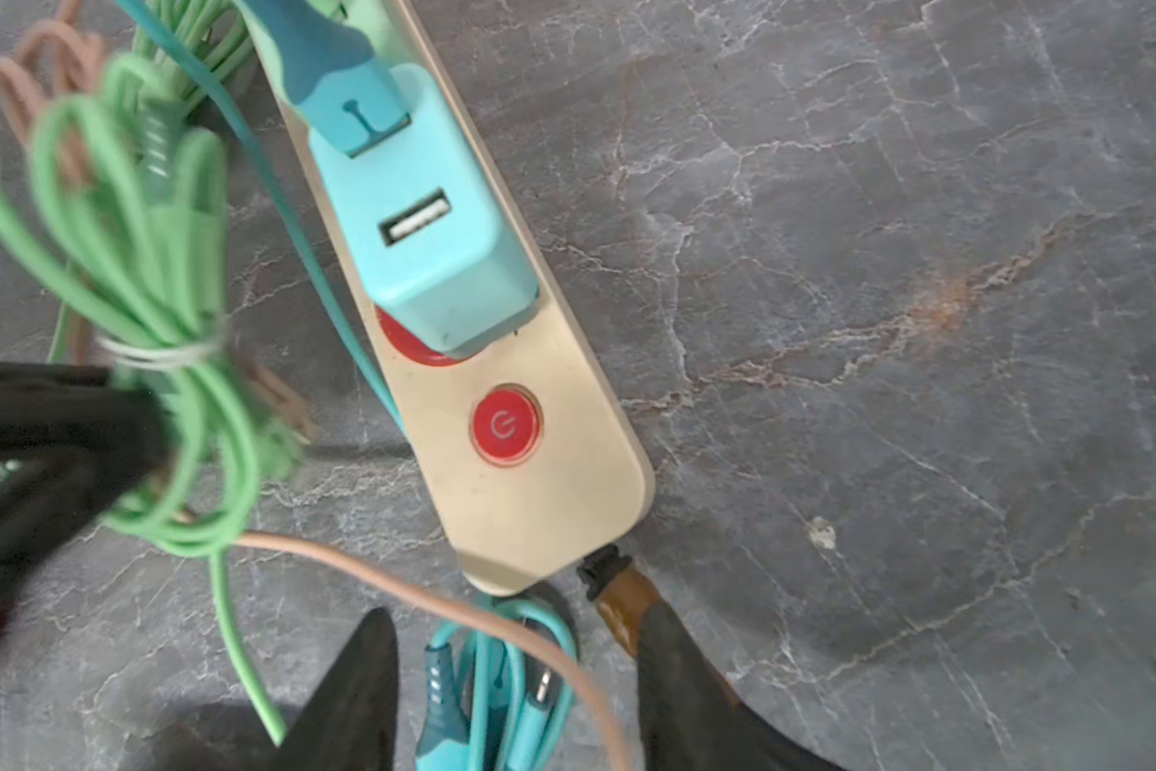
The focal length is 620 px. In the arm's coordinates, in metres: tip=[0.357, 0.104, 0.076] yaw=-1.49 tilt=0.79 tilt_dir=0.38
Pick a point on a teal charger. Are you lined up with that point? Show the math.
Teal charger: at (434, 246)
Where the gripper would land, going straight down: (582, 588)
Error right in the image ~ -0.006 m
Error up in the image ~ 0.055 m
Image right, in the arm's axes = (cos(yaw), sin(yaw)) = (cos(-1.49), sin(-1.49)) = (0.081, -0.997)
Image up, in the arm's axes = (-sin(yaw), cos(yaw)) = (0.997, 0.081)
Move = error right * image right + error up * image up = -0.006 * (0.081, -0.997) + 0.055 * (0.997, 0.081) = (0.054, 0.010) m
Target = tip + move = (0.357, 0.104) + (0.054, 0.010) = (0.411, 0.114) m
Length of the move = sqrt(0.054**2 + 0.010**2) = 0.055 m
Lined up (within 0.02 m)? 0.055 >= 0.02, so no
